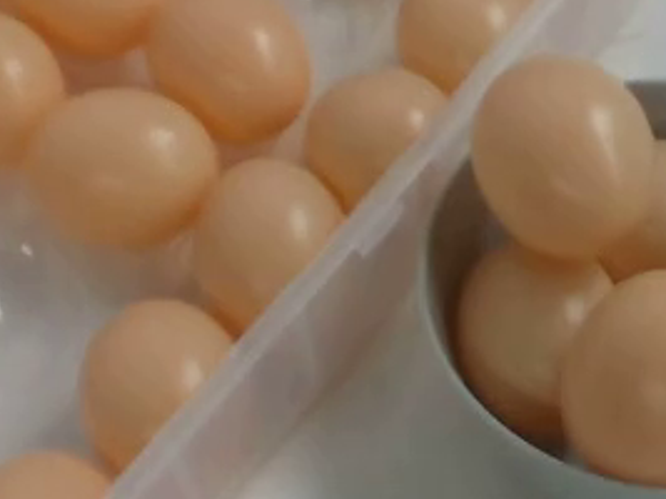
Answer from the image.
- Checking: how far is the point at [614, 210] from the point at [372, 200] in cm?
- 5.9 cm or so.
- Checking: how far is the point at [48, 148] from the point at [360, 51] in cm?
- 10.7 cm or so.
- Checking: how far is the point at [265, 130] from the point at [465, 480] in cm?
- 11.3 cm or so.
- the depth at the point at [265, 130] in cm?
- It's roughly 43.0 cm from the lens.
- Work out how far the point at [465, 480] is from the camera's viewpoint. Report lengths in cm.
- Its depth is about 40.0 cm.
- So how far away from us is the point at [360, 51] in this picture in cm?
- The camera is 47.0 cm from the point at [360, 51].
